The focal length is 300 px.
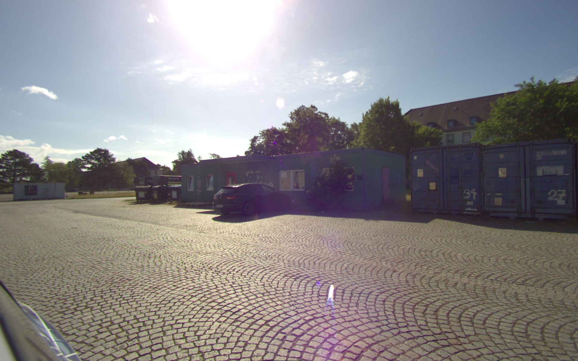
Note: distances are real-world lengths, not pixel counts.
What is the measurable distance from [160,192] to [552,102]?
106 feet

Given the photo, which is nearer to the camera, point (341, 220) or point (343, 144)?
point (341, 220)

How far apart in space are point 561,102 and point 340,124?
5349cm

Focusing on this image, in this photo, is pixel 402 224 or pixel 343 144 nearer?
pixel 402 224

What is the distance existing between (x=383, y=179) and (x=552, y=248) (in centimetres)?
975

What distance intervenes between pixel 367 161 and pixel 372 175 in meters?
0.87

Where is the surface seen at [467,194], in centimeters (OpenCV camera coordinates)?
(685, 55, 1120)

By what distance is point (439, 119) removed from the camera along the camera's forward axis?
2681 inches

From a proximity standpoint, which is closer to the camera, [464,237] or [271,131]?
[464,237]

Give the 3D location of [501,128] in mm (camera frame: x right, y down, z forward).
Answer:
(19246, -4380, 26688)

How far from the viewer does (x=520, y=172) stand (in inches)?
399

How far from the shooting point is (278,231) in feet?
32.3

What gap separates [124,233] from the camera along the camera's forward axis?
10016 millimetres

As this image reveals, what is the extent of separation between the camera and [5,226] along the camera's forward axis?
13.1 meters

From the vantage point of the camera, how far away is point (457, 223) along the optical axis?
10.2m

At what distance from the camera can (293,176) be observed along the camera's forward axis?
675 inches

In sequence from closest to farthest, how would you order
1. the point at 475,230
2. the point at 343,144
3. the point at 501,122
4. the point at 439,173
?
the point at 475,230
the point at 439,173
the point at 501,122
the point at 343,144

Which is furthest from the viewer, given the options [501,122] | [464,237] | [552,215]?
[501,122]

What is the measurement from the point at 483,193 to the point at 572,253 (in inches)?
207

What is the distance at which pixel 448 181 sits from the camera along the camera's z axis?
11.6 metres

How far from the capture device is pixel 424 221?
10932 millimetres

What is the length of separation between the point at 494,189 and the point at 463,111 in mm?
65438

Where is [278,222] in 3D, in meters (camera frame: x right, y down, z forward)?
(-0.26, 1.67, 11.97)
